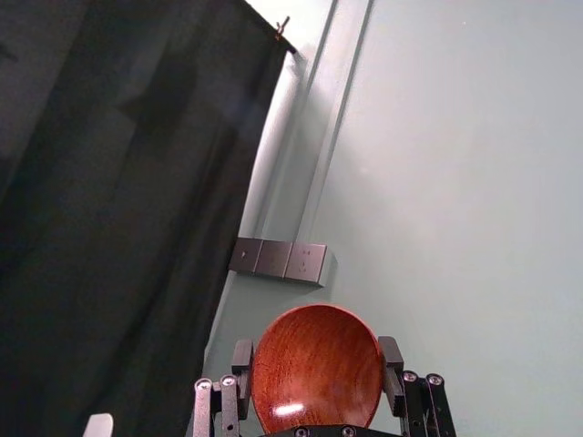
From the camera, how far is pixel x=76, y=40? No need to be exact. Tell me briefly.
Around 28 inches.
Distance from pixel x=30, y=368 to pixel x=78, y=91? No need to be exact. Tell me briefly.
Looks like 21 inches.
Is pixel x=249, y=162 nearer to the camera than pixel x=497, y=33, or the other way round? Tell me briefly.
Pixel x=497, y=33, I think.
